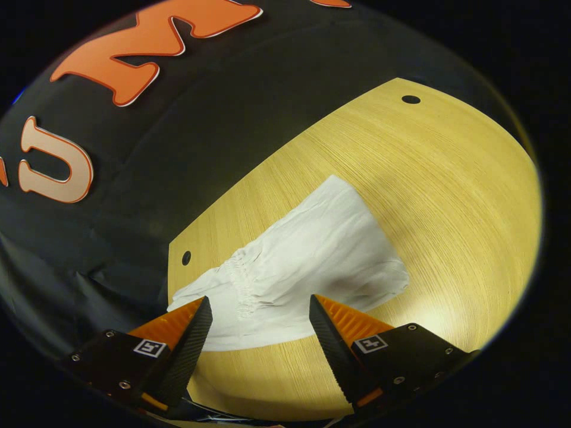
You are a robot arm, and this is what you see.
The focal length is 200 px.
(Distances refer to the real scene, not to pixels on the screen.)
<question>dist the spot at <351, 298> to the spot at <232, 125>?</question>
<answer>46.2cm</answer>
<question>Is the spot at <250, 89> further away from the camera than the spot at <232, 125>?</question>
<answer>nope</answer>
<question>What's the range from the camera to the spot at <351, 298>?</question>
<answer>23.6cm</answer>
<question>In this photo, does the spot at <333, 85> lie less than 20cm from the point the shot was taken from?</question>
<answer>nope</answer>
<question>The spot at <383, 110> is how far from the camera?</question>
<answer>36.6cm</answer>
<question>Please report the distance between the lens and the spot at <246, 205>.</question>
<answer>52.5cm</answer>
<question>How long would a straight line from the spot at <250, 89> to the spot at <246, 205> be?</question>
<answer>34.9cm</answer>
<question>How far does the spot at <176, 93> lie from the point of view of this shot?</question>
<answer>26.2cm</answer>
